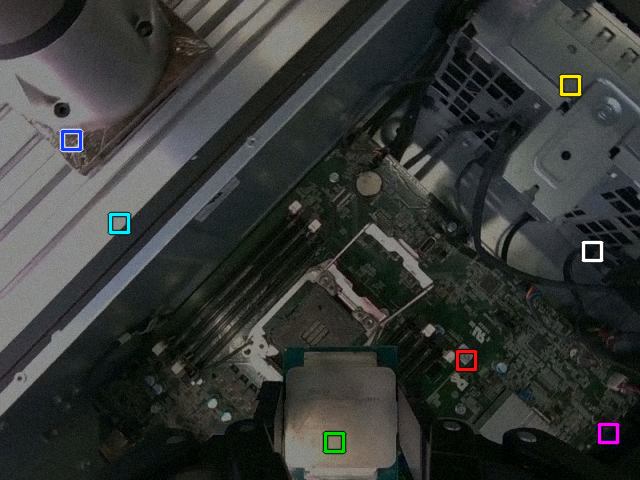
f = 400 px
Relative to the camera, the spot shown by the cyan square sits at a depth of 13 inches.
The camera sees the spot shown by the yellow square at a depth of 9 inches.
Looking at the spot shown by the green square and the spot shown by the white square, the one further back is the spot shown by the white square.
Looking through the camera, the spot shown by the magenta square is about 12 inches away.
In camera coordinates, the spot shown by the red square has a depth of 12 inches.
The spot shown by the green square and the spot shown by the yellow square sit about 9 inches from each other.
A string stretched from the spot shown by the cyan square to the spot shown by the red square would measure 12 inches.
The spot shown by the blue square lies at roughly 13 inches from the camera.
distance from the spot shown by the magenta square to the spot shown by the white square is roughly 6 inches
